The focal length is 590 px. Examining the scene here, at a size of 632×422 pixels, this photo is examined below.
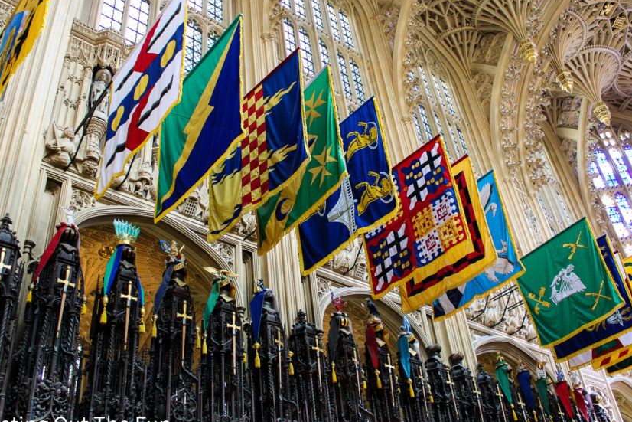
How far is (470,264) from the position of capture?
9.60 metres

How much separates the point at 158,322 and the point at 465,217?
5264 millimetres

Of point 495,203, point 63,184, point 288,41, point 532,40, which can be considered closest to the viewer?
point 63,184

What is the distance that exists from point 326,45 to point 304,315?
37.3 feet

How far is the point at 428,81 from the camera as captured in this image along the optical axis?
22860 millimetres

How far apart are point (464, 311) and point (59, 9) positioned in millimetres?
11078

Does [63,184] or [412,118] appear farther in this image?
[412,118]

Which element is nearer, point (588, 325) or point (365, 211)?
point (365, 211)

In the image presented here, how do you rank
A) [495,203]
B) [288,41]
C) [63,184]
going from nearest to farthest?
[63,184] < [495,203] < [288,41]

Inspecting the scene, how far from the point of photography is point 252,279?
415 inches

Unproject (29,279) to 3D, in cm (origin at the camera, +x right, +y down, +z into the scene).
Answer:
(-364, 87, 753)

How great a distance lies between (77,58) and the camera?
10.8 m

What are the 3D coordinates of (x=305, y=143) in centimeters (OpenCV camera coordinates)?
(-14, -91, 794)

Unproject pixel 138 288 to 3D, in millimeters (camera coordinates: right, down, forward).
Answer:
(-2283, 990, 7627)

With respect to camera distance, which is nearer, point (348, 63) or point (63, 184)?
point (63, 184)

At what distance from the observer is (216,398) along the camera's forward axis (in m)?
7.64

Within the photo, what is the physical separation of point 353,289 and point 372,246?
2.25 meters

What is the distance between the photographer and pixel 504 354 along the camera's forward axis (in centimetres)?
1581

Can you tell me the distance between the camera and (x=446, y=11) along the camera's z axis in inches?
957

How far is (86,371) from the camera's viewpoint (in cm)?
682

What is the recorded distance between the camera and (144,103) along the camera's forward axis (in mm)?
7403

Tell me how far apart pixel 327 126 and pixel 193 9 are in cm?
777

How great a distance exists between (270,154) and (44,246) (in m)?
3.37
